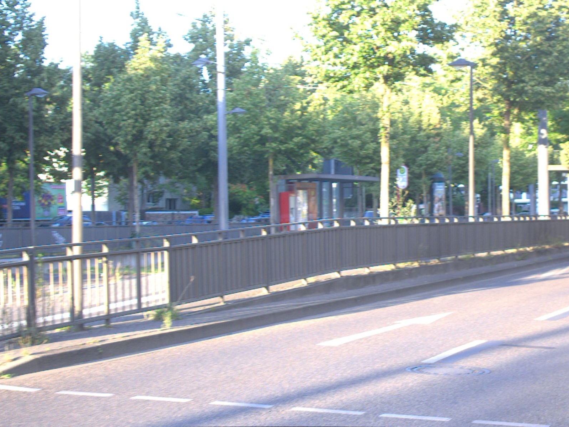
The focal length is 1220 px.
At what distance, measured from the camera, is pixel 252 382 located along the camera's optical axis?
1089 cm

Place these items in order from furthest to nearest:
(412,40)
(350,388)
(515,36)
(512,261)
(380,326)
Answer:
(515,36), (512,261), (412,40), (380,326), (350,388)

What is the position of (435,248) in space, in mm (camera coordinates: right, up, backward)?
(3024, -691, -24387)

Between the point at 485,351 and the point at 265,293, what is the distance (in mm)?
4940

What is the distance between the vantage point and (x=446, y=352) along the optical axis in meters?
13.1

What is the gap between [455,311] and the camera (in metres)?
18.5

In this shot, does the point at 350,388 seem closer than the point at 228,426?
No

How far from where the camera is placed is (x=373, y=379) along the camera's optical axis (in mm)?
11033

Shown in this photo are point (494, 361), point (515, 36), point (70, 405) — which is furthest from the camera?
point (515, 36)

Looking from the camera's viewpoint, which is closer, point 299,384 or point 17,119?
point 299,384

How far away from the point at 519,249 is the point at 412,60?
9.30 meters

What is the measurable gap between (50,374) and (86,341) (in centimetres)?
152

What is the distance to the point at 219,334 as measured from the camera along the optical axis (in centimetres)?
1416

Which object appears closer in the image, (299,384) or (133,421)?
(133,421)

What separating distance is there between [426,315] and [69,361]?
25.0 ft

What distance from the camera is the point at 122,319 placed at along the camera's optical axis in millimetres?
13599

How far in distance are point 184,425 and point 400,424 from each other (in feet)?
5.11

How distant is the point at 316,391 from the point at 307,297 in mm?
7750

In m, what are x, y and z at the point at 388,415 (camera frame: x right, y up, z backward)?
(0.78, -1.52, -9.22)

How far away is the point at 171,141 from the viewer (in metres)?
36.4

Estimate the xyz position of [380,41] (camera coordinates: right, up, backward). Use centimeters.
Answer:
(183, 325, -2326)

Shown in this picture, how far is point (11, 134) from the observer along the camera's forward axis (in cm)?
5232

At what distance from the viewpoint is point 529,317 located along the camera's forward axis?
17551 millimetres
